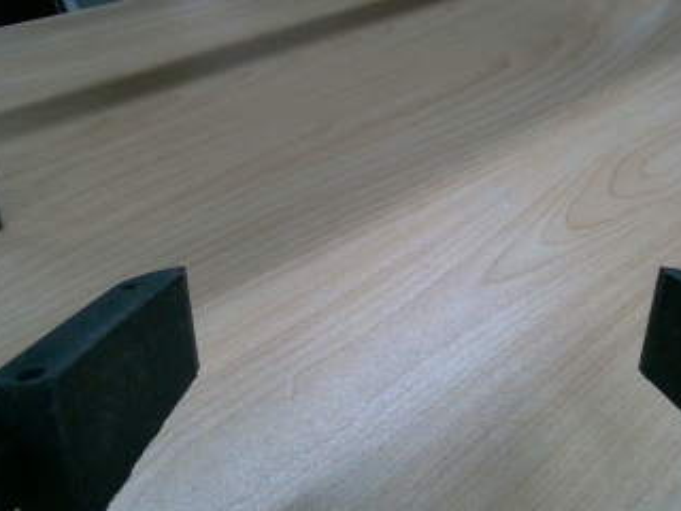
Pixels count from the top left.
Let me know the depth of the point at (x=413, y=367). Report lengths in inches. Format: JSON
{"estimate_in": 4.7}
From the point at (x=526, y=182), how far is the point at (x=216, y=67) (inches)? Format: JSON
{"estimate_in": 7.4}
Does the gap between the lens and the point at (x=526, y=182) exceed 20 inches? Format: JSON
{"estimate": false}
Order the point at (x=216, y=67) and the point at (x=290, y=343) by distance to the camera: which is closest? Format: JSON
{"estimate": "point at (x=290, y=343)"}
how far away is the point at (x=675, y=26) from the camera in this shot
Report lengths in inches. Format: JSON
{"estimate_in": 10.8}
